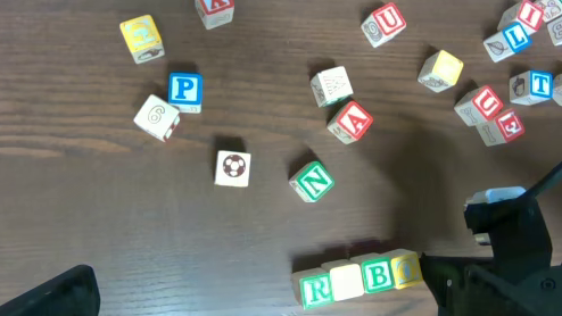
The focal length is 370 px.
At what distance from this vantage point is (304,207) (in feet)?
1.25

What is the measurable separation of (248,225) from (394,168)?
0.556ft

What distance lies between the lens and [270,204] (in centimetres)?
37.3

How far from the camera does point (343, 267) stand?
348mm

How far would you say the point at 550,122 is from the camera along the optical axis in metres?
0.46

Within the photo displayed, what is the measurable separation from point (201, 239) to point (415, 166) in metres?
0.24

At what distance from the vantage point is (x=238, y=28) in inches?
15.31

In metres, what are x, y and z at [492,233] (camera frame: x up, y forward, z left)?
(-0.055, 0.272, -0.154)

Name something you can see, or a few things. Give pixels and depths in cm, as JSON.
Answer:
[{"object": "pale block", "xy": [345, 283], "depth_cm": 34.6}]

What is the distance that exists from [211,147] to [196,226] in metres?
0.08

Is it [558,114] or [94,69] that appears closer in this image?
[94,69]

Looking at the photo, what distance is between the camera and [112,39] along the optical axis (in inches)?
14.18

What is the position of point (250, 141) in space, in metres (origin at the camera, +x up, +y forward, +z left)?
(0.017, 0.376, 0.031)

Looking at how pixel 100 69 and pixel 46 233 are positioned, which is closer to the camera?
pixel 46 233

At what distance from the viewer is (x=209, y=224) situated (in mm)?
358

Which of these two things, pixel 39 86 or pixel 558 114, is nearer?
pixel 39 86

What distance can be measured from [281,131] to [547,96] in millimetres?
308

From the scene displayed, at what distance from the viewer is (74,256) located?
0.33 metres
